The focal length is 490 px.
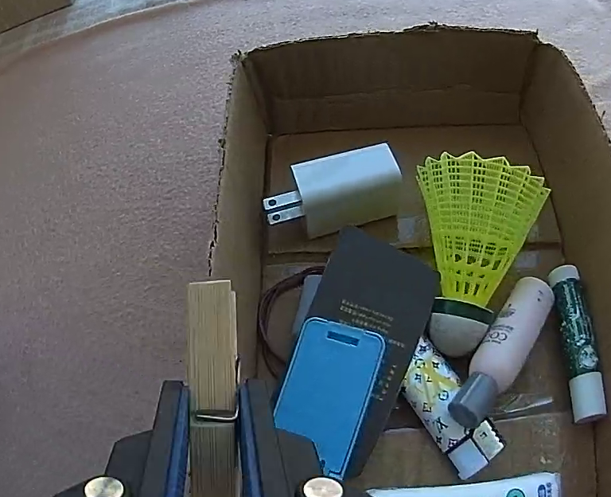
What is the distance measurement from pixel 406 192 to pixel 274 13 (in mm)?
184

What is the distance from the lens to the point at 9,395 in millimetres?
212

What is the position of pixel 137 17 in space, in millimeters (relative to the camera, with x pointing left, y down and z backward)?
(129, -190, -353)

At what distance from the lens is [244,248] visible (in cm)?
20.0

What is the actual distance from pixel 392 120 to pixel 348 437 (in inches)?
6.22

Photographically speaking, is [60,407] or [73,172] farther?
[73,172]

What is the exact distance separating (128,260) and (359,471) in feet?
0.505

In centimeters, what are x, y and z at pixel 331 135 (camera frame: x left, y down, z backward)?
(-1.5, -5.9, -25.6)

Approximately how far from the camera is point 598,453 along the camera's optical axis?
0.533 ft

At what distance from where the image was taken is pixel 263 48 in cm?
21.7

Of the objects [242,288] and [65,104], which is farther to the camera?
[65,104]

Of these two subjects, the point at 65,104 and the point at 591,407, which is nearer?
the point at 591,407

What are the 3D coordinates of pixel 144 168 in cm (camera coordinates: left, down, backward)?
(9.1, -4.7, -27.1)

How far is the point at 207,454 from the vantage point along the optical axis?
109 millimetres

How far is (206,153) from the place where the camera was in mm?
270

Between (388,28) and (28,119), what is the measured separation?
0.866ft

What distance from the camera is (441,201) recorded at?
0.648ft

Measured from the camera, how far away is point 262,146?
0.803 feet

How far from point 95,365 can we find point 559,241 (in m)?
0.229

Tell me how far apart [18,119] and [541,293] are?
0.354 meters

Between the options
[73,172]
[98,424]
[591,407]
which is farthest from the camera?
[73,172]

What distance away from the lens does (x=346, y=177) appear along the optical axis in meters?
0.199

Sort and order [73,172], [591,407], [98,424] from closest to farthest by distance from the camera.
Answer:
1. [591,407]
2. [98,424]
3. [73,172]
